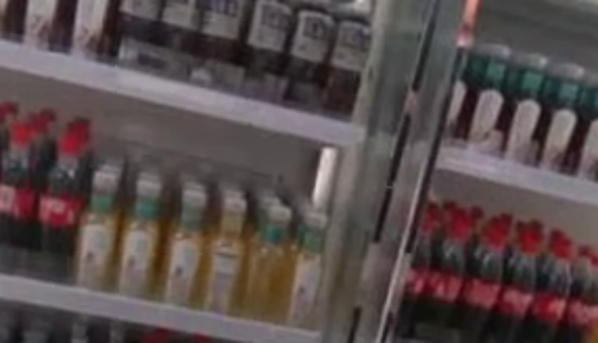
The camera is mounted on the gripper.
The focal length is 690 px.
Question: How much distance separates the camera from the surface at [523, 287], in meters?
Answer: About 1.262 m

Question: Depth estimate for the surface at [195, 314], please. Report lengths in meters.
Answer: About 1.110 m

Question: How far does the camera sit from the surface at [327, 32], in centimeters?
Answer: About 118.5 cm

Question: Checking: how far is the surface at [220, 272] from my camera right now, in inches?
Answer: About 44.7 in

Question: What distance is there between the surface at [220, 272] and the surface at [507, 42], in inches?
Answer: About 32.4 in

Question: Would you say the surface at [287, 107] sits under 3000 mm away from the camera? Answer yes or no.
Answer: Yes

